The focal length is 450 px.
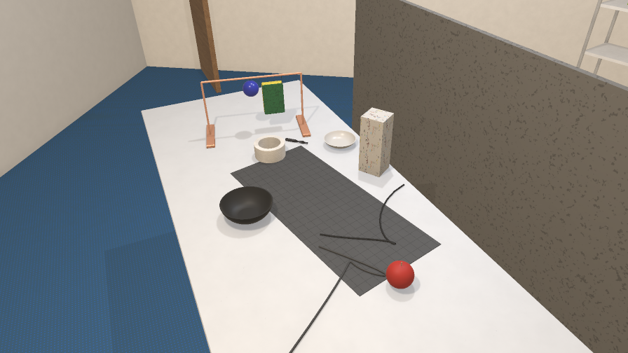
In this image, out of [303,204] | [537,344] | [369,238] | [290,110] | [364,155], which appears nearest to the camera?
[537,344]

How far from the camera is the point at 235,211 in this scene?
1.28 metres

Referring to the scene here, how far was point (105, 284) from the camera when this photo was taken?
83.62 inches

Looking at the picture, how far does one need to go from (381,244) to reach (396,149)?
2.954 feet

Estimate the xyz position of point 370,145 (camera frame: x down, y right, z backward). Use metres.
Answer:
(-0.096, 0.173, -1.372)

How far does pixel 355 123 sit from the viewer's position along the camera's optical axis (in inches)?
91.04

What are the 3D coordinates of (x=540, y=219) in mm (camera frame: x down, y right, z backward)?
(128, 672, -1325)

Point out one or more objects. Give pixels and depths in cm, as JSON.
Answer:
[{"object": "bowl", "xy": [246, 204], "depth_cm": 130.6}, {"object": "box", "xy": [375, 141], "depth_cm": 135.5}]

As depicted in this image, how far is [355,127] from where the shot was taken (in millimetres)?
2317

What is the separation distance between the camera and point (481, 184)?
5.018 ft

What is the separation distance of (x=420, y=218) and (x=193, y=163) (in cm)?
76.7

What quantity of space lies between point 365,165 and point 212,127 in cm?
62.4

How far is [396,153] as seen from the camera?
2.00 metres

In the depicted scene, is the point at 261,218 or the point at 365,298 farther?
the point at 261,218

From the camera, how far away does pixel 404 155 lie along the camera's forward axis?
6.363 ft

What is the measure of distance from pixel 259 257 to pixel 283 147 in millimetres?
471

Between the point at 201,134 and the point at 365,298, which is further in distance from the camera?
the point at 201,134

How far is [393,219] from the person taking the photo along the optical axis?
1.25 m
